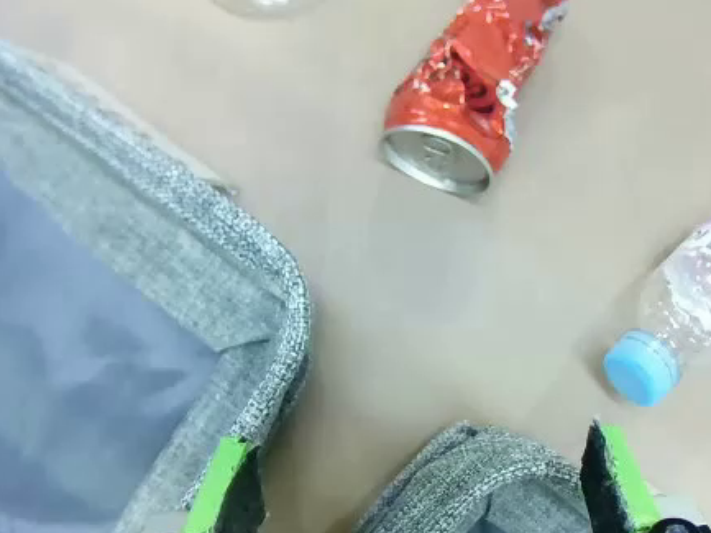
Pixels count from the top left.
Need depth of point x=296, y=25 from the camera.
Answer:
28.6 cm.
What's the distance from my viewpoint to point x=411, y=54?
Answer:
28.7 cm.
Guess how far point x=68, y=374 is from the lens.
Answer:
24.6 cm.
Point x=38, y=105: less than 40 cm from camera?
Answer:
Yes.
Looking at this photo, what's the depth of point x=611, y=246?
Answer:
27.8 cm.
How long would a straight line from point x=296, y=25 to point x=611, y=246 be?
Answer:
19.4 cm.
